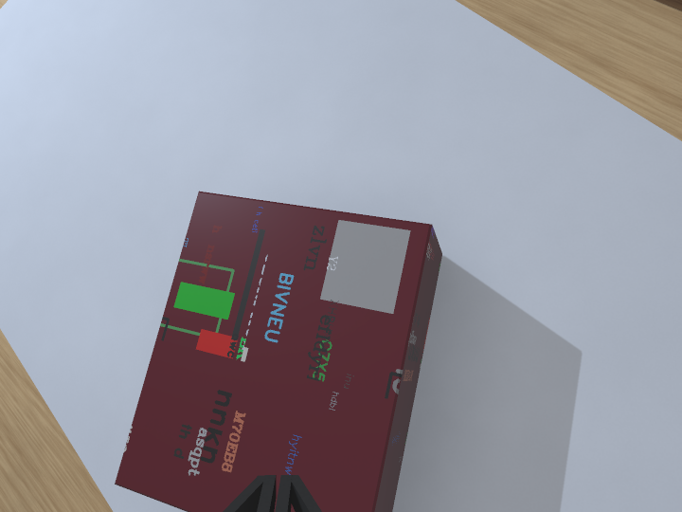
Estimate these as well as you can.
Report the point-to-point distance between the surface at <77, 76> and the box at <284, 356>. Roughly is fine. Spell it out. nine inches
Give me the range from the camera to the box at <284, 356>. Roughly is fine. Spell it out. seven inches
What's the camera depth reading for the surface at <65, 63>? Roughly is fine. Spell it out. twelve inches
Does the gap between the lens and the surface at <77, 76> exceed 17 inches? nope
